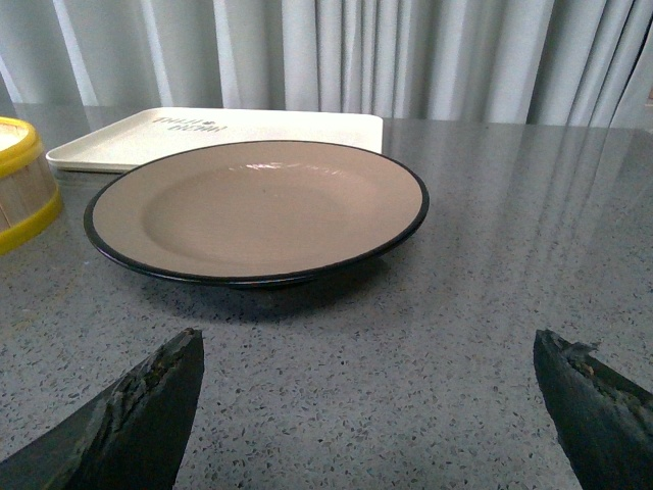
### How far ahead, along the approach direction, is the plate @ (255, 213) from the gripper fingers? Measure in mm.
208

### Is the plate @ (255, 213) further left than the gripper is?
Yes.

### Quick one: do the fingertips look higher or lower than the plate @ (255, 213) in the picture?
Lower.

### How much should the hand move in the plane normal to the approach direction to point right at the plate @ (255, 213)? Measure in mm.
left 63, down 63

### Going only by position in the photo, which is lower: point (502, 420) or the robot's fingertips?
Point (502, 420).

